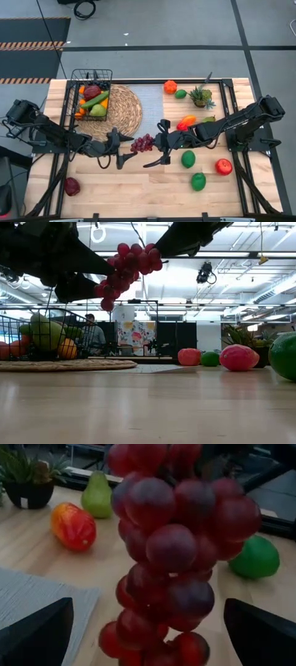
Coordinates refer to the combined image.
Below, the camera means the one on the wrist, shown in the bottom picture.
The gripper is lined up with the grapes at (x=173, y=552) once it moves 1 cm to the right and 3 cm up.
